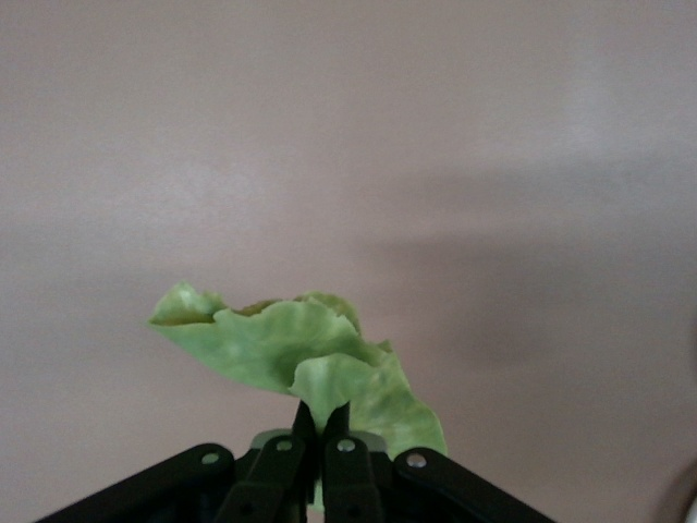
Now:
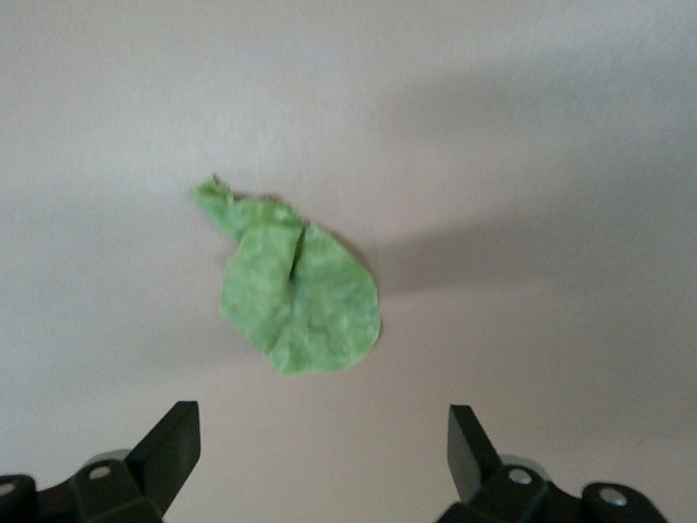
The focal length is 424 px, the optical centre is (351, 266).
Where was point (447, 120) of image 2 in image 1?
[399, 240]
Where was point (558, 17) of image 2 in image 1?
[474, 187]
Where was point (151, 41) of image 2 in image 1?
[202, 164]
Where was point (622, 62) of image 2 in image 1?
[513, 219]
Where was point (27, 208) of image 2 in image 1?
[82, 265]
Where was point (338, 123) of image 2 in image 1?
[324, 234]
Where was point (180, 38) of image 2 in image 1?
[223, 165]
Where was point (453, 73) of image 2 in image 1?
[405, 211]
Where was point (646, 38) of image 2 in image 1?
[527, 207]
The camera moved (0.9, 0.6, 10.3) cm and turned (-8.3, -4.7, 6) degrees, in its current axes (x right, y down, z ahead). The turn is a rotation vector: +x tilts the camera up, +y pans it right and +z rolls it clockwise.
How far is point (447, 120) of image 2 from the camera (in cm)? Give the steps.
Match in image 1: (399, 240)
Lens distortion: small
With the camera's turn undone = (399, 240) rotated by (8.3, 4.7, -6) degrees = (430, 170)
Parallax in y = 170 - 120 = 50 px
Pixels from centre = 170 - 266 = -96 px
Depth = (focal length × move down - pixels from centre × move ahead) / parallax = (424 × 0.6 - (-96) × 10.3) / 50 = (254.4 - (-988.8)) / 50 = 1243.2 / 50 = 24.9 cm
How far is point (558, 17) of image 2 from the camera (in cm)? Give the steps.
Match in image 1: (474, 187)
Lens distortion: small
With the camera's turn undone = (474, 187) rotated by (8.3, 4.7, -6) degrees = (506, 103)
Parallax in y = 103 - 17 = 86 px
Pixels from centre = 103 - 266 = -163 px
Depth = (focal length × move down - pixels from centre × move ahead) / parallax = (424 × 0.6 - (-163) × 10.3) / 86 = (254.4 - (-1678.9)) / 86 = 1933.3 / 86 = 22.5 cm
